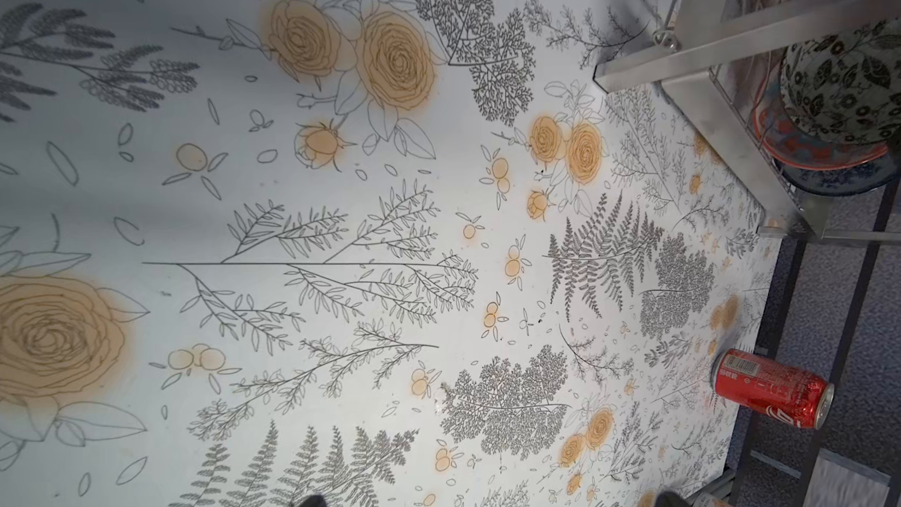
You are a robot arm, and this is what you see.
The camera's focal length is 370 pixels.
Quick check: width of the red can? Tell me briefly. Approximately 63mm.
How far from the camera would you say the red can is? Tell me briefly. Somewhere near 447mm.
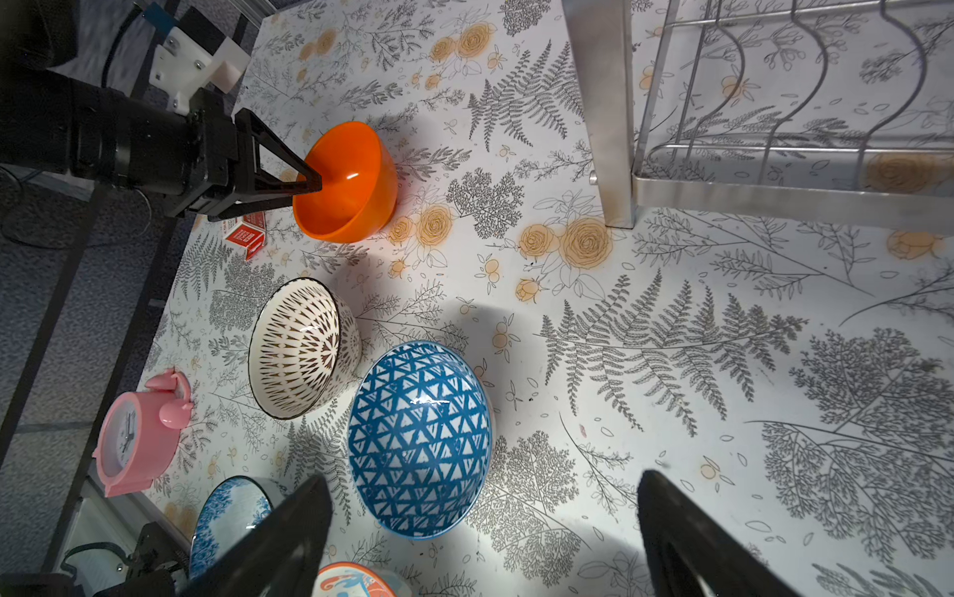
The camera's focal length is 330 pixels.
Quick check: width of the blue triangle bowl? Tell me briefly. Approximately 106mm.
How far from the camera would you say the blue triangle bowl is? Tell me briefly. Somewhere near 268mm.
